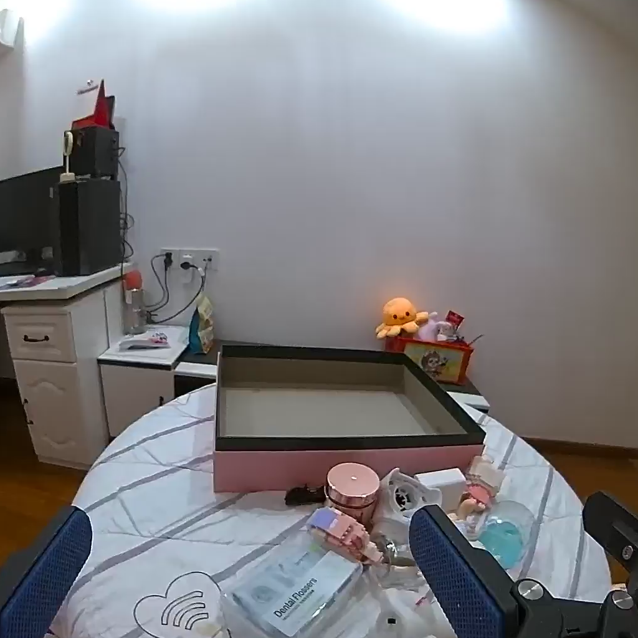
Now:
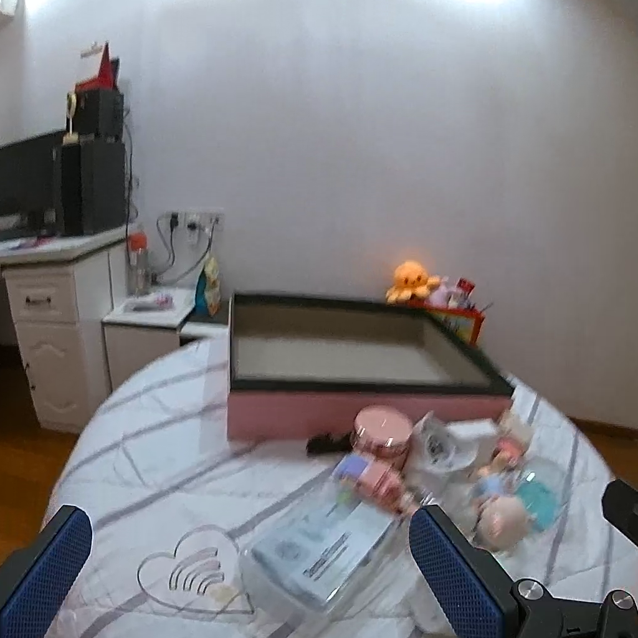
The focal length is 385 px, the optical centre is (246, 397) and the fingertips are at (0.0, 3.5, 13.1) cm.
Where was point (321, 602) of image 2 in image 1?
out of view
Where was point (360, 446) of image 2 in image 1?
[331, 499]
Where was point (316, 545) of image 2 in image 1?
[287, 589]
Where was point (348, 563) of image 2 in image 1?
[313, 605]
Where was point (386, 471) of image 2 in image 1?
[352, 524]
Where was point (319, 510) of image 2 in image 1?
[291, 558]
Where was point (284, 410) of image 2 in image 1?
[265, 464]
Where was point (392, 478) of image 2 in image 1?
[357, 529]
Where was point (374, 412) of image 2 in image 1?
[344, 468]
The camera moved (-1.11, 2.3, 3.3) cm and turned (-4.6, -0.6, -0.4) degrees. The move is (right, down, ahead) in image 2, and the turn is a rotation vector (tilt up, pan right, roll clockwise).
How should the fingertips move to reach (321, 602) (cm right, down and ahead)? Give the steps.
In image 1: out of view, so can't triangulate
Depth by eye ≈ 16.7 cm
Right of the camera ≈ 3.6 cm
Down from the camera ≈ 10.0 cm
Offset = (right, down, depth) - fingertips = (3.6, 10.0, 16.7) - (0.0, 3.5, 13.1) = (3.6, 6.5, 3.6) cm
Between the fingers? no
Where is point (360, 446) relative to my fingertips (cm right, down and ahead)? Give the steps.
In image 1: (331, 499)
Lens distortion: small
Corrected for the turn = (331, 499) rotated by (4.6, 0.6, 0.4) degrees = (333, 467)
Shift in x = 333 - 360 = -27 px
Pixels from centre = 333 - 246 = 87 px
Depth = (focal length * move right - pixels from centre * move ahead) / shift = (385 * (-1.11) - 87 * 3.3) / (-27) = (-427.35 - 287.1) / (-27) = -714.45 / (-27) = 26.5 cm
Right of the camera ≈ 8.1 cm
Down from the camera ≈ 3.5 cm
Offset = (right, down, depth) - fingertips = (8.1, 3.5, 26.5) - (0.0, 3.5, 13.1) = (8.1, 0.0, 13.4) cm
Between the fingers? no
